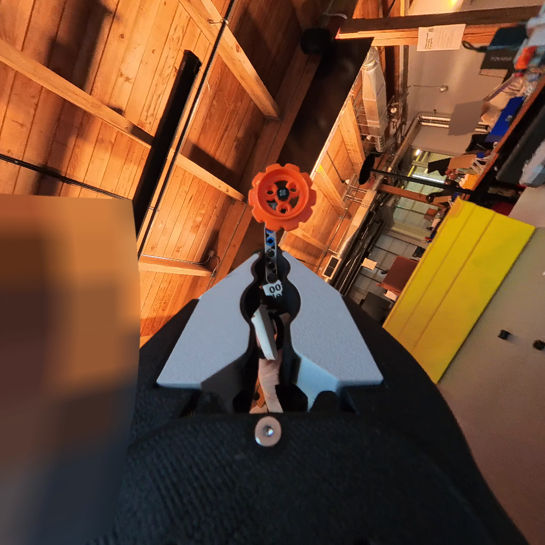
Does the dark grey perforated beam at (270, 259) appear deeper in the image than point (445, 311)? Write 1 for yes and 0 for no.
0
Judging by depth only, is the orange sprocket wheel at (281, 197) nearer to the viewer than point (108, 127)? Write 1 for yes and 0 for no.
1
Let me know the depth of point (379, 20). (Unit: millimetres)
Roughly 2697 mm from the viewpoint.
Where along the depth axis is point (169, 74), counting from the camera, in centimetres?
About 221.6 cm from the camera.
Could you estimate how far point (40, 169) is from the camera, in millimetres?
It's about 1789 mm away.
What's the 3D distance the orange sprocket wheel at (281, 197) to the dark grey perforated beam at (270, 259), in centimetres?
I'd say 3.8 cm.
